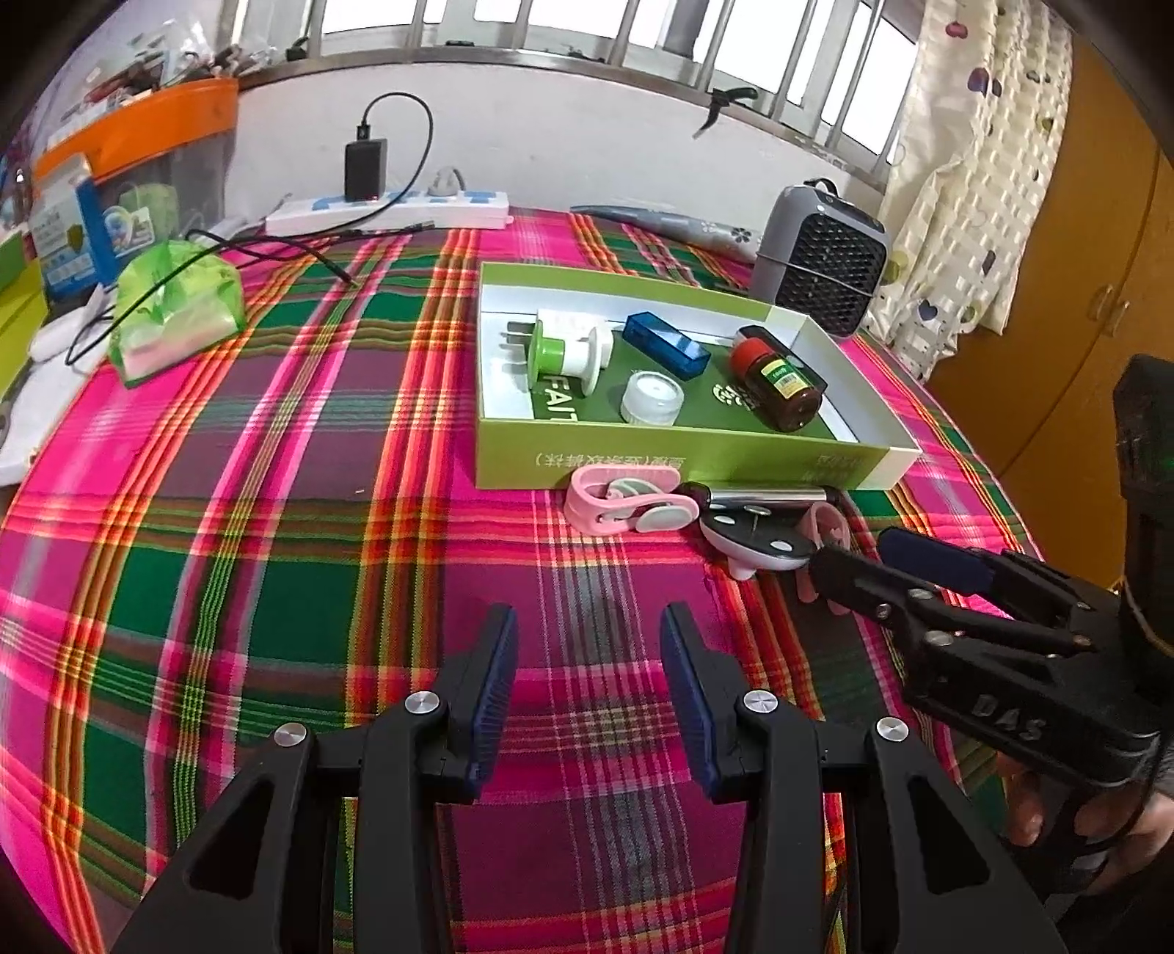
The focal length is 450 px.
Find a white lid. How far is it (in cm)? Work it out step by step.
Pixel: (654, 398)
Opposite edges: (623, 393), (682, 405)
Size in the image = √((682 − 623)² + (405 − 393)²) = 60 px
Actual size ≈ 2.7 cm
Distance = focal length × actual size ÷ size in the image = 450 × 2.7 ÷ 60 = 20.2 cm
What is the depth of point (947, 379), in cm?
80.5
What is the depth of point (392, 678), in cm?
11.8
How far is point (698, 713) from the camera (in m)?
0.077
